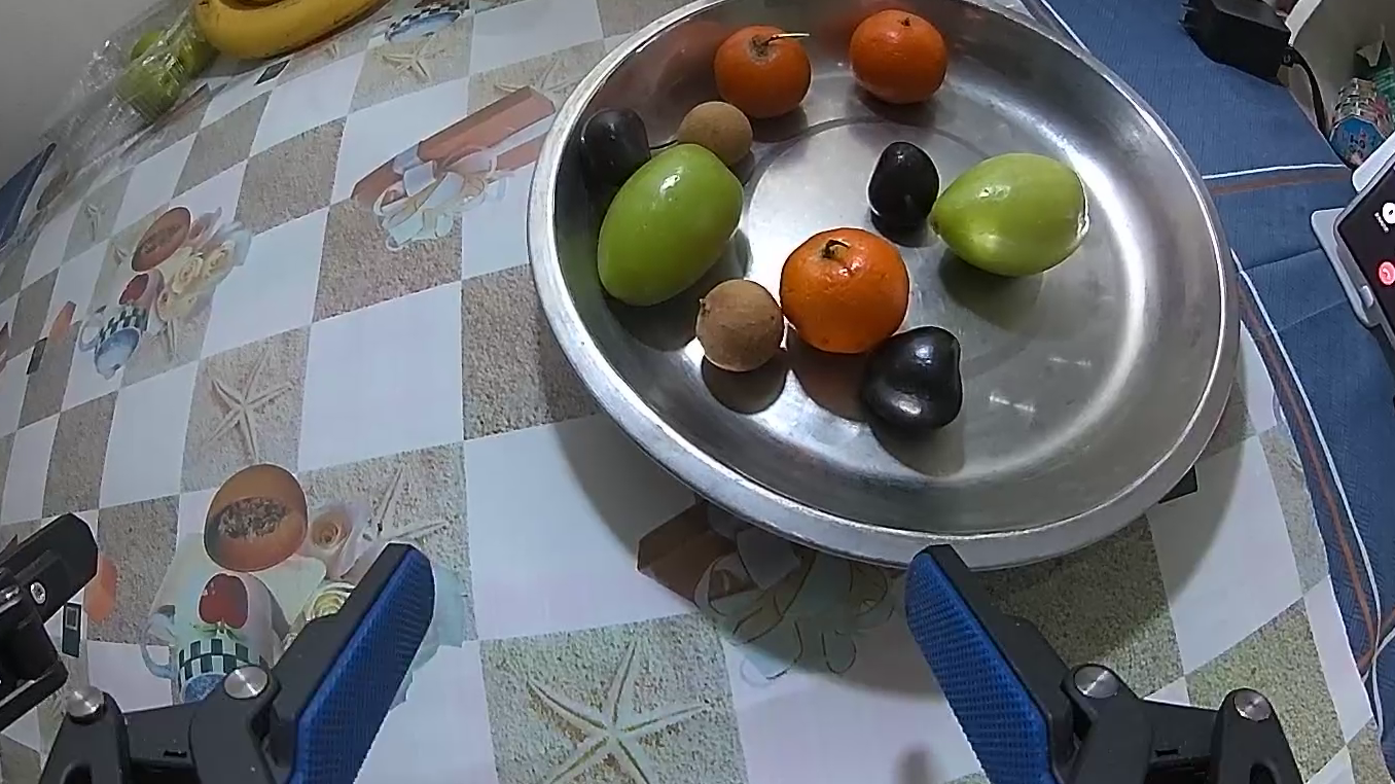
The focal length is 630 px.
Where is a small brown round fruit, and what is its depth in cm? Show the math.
Pixel: (739, 318)
Edges: (719, 284), (759, 366)
Span in pixels = √((759 − 719)² + (366 − 284)²) = 91 px
Actual span ≈ 2.5 cm
Distance = focal length × actual span ÷ span in pixels = 630 × 2.5 ÷ 91 = 17.3 cm
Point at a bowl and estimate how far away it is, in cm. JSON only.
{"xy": [1099, 364], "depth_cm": 16.9}
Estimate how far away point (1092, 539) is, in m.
0.120
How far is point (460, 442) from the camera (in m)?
0.189
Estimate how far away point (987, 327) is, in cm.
18.2
